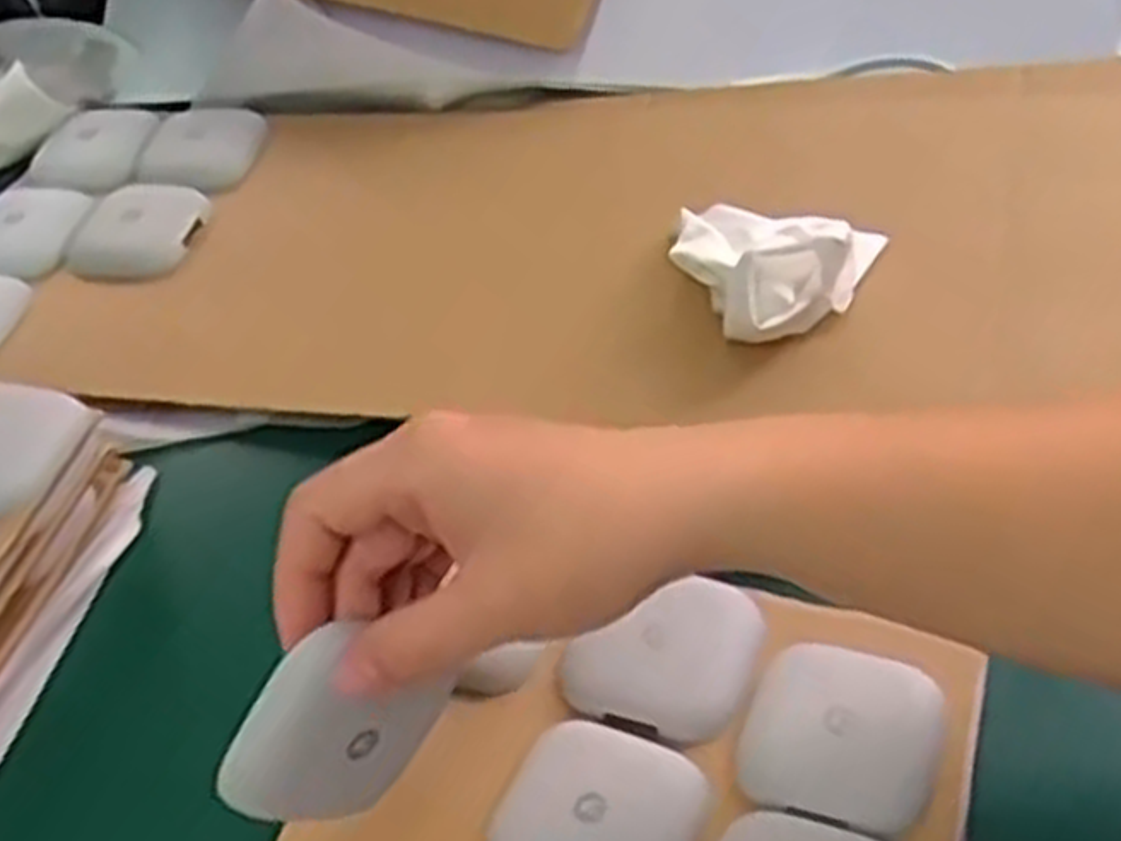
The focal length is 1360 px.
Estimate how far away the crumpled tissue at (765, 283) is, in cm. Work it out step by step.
Endpoints: (669, 248), (867, 274)
True span ~ 8.7 cm
Span in pixels = sqrt((867 - 669)**2 + (274 - 248)**2) = 200 px
Distance from the camera = focal length * true span / span in pixels = 1360 * 8.7 / 200 = 59.2 cm
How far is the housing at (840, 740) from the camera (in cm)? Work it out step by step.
Endpoints: (747, 711), (940, 762)
True span ~ 6.8 cm
Span in pixels = sqrt((940 - 747)**2 + (762 - 711)**2) = 200 px
Distance from the camera = focal length * true span / span in pixels = 1360 * 6.8 / 200 = 46.2 cm
